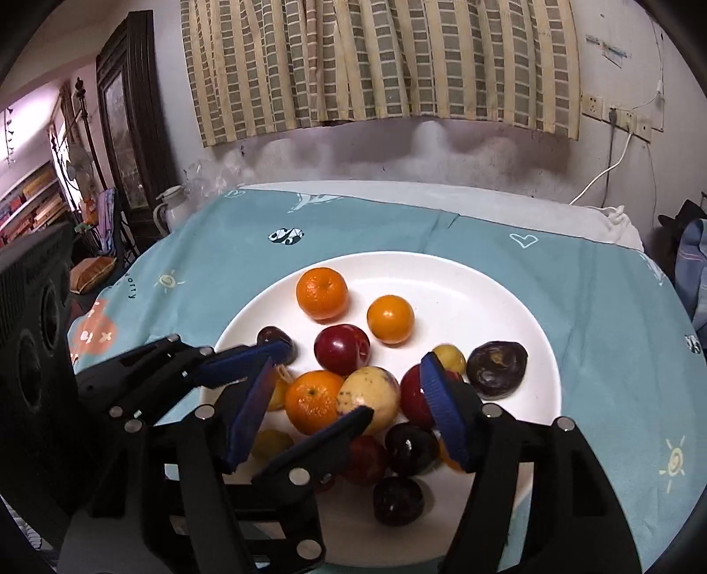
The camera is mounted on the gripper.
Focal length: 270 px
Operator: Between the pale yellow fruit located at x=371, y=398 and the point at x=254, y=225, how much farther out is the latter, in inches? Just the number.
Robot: 11.3
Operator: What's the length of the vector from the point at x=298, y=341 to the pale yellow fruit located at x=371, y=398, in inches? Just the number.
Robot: 4.4
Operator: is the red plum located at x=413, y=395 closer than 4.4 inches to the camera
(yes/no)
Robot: No
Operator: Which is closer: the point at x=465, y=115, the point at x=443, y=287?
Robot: point at x=443, y=287
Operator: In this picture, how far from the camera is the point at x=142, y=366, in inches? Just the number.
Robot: 4.1
